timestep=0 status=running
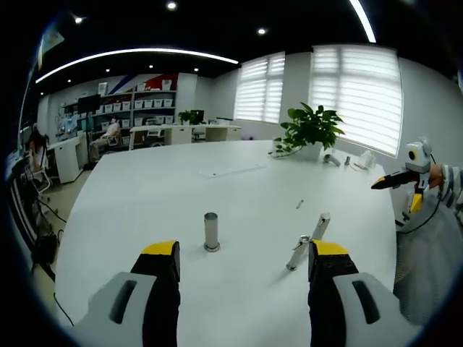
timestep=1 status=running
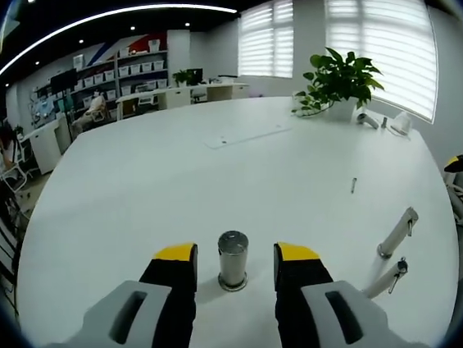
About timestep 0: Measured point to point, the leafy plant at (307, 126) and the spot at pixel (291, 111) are 169 millimeters apart.
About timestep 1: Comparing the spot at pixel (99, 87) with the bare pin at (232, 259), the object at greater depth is the spot at pixel (99, 87).
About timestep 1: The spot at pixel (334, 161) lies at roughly 332 millimeters from the camera.
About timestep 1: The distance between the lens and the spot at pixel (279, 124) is 555 millimeters.
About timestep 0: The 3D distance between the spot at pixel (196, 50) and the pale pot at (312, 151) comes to 4277 millimeters.
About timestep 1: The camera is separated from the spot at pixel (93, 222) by 181 millimeters.
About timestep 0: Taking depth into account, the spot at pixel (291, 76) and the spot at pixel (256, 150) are 2623 millimeters apart.
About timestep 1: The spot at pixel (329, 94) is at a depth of 625 millimeters.
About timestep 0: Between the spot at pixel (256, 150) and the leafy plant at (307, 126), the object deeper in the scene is the spot at pixel (256, 150).
